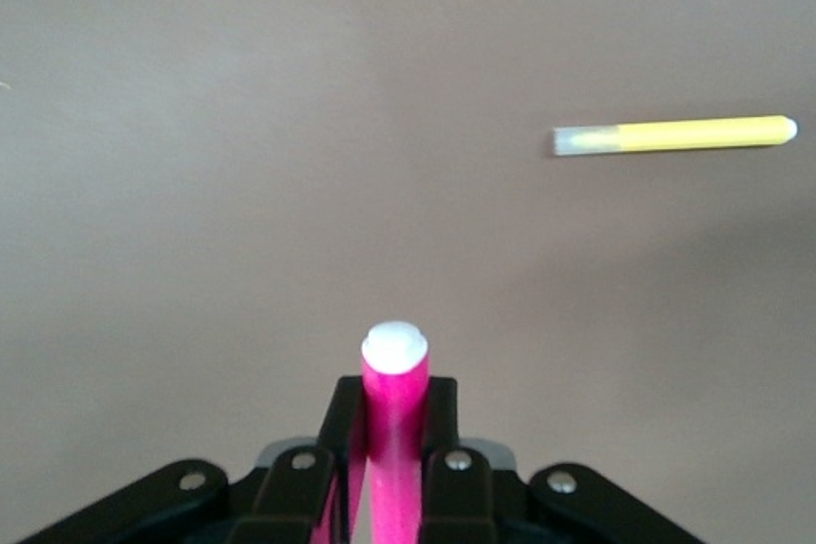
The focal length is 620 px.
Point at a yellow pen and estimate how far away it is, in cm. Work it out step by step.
Location: (674, 137)
Endpoints: (550, 142), (797, 129)
Size in pixels = sqrt((797 - 550)**2 + (142 - 129)**2) = 247 px
True size ~ 13.6 cm
Depth = focal length * true size / size in pixels = 620 * 13.6 / 247 = 34.1 cm
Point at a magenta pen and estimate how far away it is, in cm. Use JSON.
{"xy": [393, 421], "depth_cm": 14.2}
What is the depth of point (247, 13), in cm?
35.3
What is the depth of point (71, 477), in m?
0.40
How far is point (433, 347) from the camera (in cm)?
37.8
